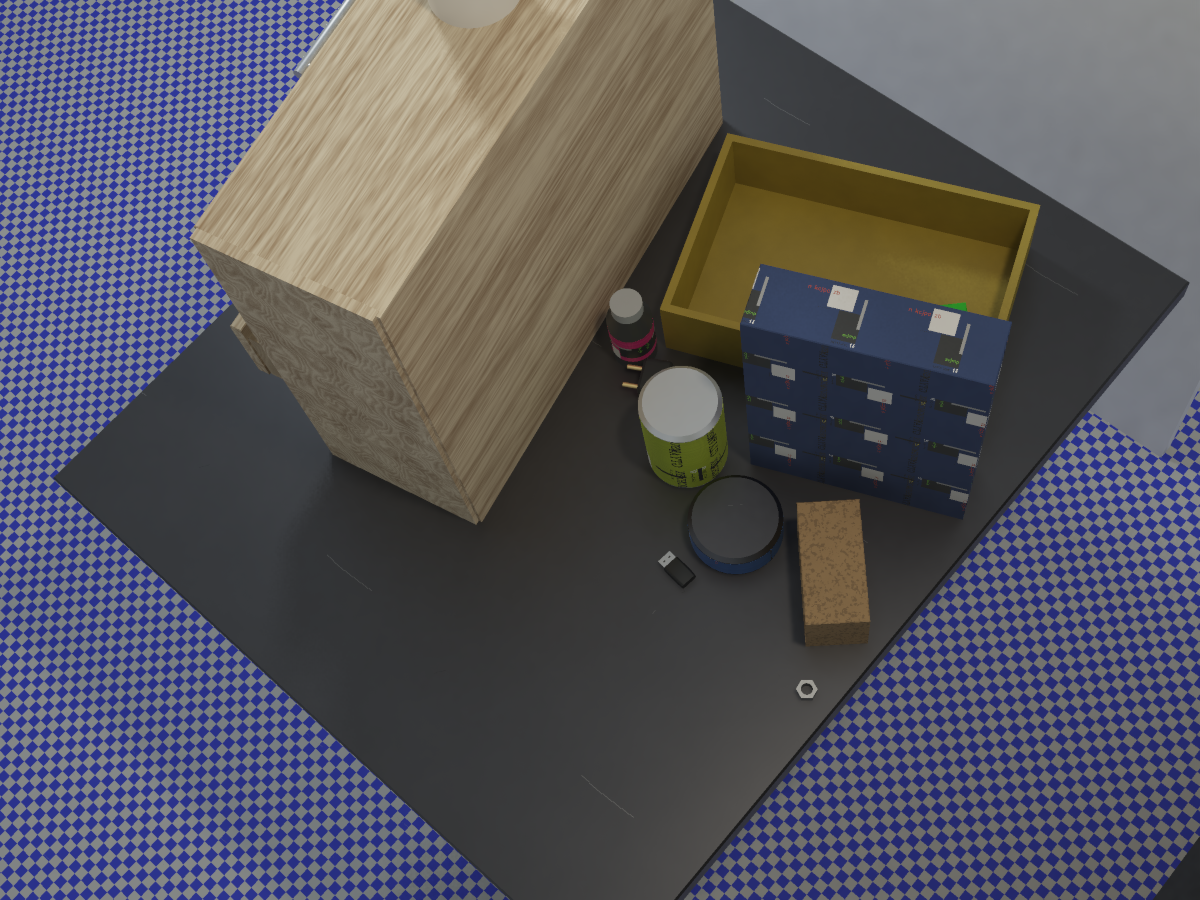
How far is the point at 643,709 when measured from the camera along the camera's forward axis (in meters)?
1.41

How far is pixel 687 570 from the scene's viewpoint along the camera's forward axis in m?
1.44

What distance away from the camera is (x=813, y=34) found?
2.03m

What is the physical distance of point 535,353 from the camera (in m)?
1.44

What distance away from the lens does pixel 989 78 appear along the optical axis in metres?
1.84

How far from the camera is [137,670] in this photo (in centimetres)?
227.9

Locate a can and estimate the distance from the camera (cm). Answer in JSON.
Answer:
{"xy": [683, 426], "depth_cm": 139.0}

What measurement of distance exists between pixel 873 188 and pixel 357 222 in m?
0.57

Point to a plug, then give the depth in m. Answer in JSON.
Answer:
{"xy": [677, 570], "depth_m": 1.445}

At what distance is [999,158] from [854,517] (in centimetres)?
74.2

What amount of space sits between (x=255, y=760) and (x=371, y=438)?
93.9 centimetres

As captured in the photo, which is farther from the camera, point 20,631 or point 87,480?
point 20,631

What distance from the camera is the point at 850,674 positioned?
1.40m

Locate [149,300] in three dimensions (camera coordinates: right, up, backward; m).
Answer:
(-0.704, 0.234, -2.528)

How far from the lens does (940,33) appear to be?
6.036 ft

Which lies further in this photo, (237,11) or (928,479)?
(237,11)

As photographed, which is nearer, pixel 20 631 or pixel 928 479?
pixel 928 479

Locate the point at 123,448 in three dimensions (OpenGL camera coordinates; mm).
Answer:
(-463, 1, -1571)

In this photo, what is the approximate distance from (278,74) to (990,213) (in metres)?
1.53
